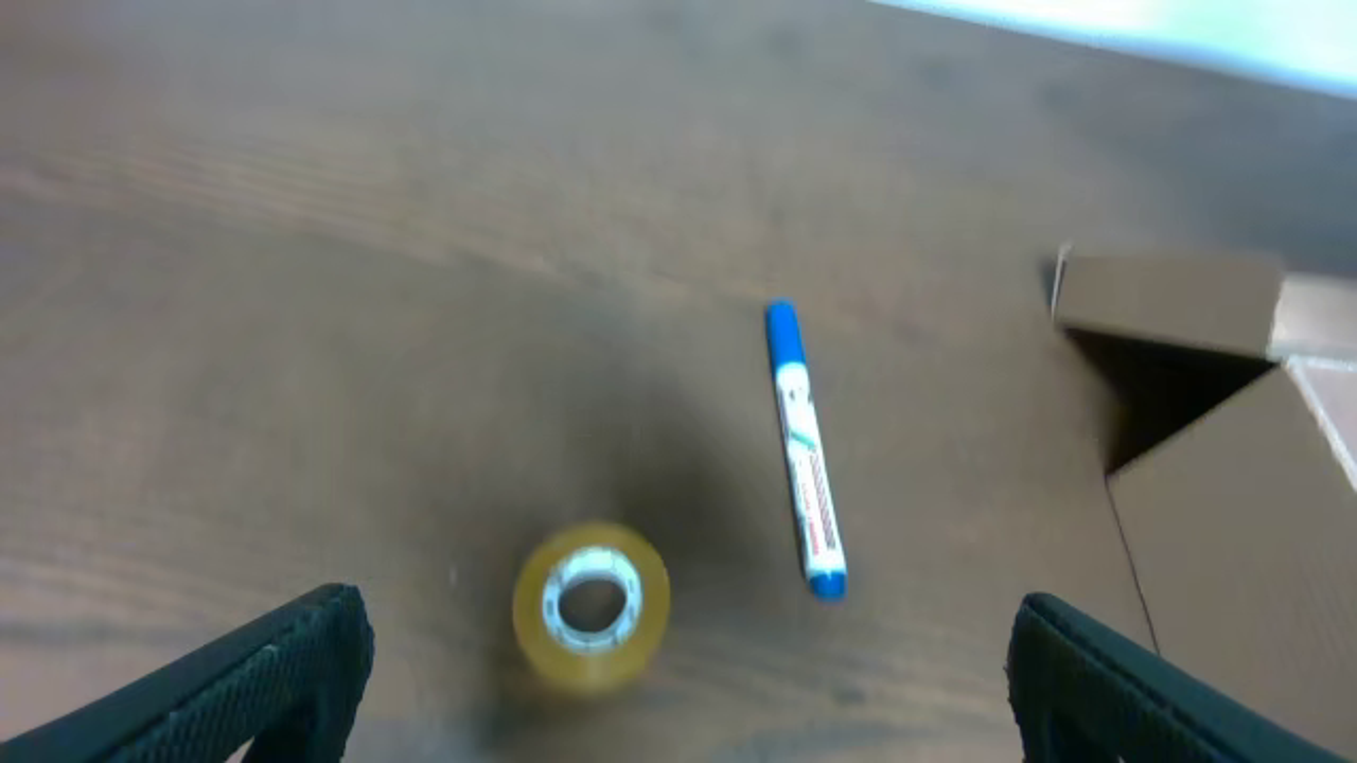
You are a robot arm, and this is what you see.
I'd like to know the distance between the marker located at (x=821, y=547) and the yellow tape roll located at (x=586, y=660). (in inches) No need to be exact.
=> I'd say 4 in.
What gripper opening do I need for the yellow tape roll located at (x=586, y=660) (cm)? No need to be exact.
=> Around 5 cm, I'd say.
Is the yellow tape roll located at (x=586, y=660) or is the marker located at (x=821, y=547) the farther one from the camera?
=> The marker is more distant.
